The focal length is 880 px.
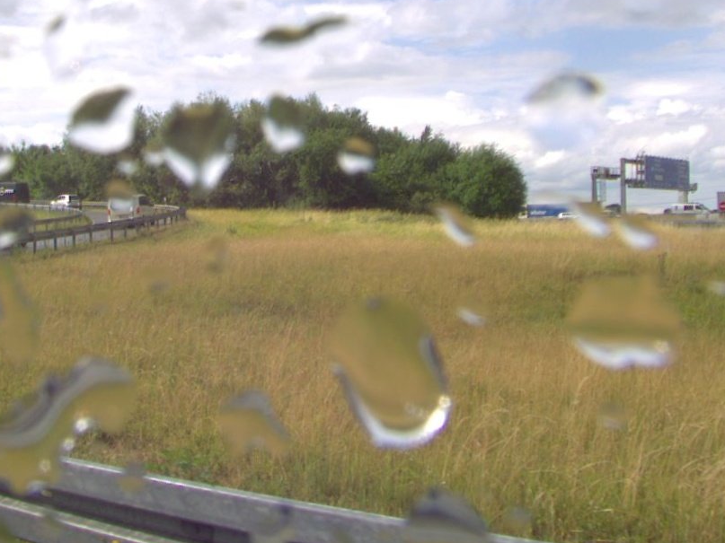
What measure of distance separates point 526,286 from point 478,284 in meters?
1.64

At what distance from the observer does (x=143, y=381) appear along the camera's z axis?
8.83m

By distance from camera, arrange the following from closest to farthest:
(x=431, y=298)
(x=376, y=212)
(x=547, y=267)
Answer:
(x=431, y=298), (x=547, y=267), (x=376, y=212)

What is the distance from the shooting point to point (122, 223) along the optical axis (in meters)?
38.4

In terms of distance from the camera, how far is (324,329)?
16.0m

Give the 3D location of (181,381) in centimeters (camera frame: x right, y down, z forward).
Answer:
(-185, 108, 885)

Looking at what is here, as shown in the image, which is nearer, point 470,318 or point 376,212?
point 470,318

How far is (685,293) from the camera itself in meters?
23.5

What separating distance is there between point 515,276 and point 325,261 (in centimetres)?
566

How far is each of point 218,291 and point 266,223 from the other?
134 ft

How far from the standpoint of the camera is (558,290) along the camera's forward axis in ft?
77.9

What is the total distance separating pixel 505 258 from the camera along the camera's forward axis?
30.6 m

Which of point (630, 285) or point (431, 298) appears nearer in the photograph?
point (431, 298)

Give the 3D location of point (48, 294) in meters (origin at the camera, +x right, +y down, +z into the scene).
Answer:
(-6.41, 0.48, 17.33)

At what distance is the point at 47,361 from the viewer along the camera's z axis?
9.67 metres

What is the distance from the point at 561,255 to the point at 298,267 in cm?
873

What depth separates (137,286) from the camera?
64.6 feet

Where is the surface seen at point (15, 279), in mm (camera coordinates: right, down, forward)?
(-7913, 197, 19219)

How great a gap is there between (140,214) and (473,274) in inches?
1080

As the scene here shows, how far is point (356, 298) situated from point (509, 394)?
1121 cm

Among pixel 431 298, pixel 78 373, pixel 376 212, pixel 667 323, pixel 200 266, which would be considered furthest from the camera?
pixel 376 212

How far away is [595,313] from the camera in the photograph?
20575 mm

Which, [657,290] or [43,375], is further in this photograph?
[657,290]
